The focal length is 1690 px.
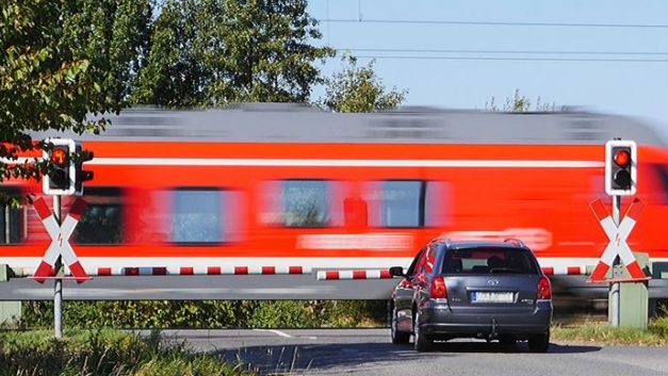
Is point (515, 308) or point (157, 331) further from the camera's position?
point (515, 308)

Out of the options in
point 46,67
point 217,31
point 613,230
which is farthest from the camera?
point 217,31

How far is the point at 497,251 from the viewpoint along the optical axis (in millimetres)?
20699

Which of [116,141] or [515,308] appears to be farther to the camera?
[116,141]

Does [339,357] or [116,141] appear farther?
[116,141]

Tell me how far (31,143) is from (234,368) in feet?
11.2

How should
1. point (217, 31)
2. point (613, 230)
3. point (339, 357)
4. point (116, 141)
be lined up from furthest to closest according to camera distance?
point (217, 31) → point (116, 141) → point (613, 230) → point (339, 357)

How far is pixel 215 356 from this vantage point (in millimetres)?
17101

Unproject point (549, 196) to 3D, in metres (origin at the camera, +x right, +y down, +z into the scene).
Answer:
(3.87, 0.15, 30.41)

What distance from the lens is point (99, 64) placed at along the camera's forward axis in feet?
52.1

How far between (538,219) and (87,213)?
8049 millimetres

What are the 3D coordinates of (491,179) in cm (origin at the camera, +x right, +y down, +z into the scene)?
(284, -15, 3046)

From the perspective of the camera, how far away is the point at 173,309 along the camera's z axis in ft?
114

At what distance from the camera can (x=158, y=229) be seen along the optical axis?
2998 centimetres

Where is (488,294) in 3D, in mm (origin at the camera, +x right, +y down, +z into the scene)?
(1872, 1291, 20495)

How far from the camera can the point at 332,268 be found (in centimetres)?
2991

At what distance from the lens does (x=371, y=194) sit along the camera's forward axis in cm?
3029

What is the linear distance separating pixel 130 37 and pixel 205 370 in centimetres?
4205

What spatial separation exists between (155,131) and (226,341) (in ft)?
24.5

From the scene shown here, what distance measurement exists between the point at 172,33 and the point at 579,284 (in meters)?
29.6

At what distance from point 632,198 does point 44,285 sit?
1065cm

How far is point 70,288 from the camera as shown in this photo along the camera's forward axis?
30174 millimetres

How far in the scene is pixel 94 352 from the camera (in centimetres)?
1533
